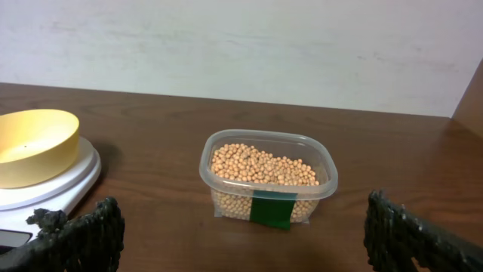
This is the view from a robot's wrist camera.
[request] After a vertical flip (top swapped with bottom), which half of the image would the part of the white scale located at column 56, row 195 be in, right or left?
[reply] Left
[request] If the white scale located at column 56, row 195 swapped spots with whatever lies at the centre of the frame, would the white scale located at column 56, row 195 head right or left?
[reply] Right
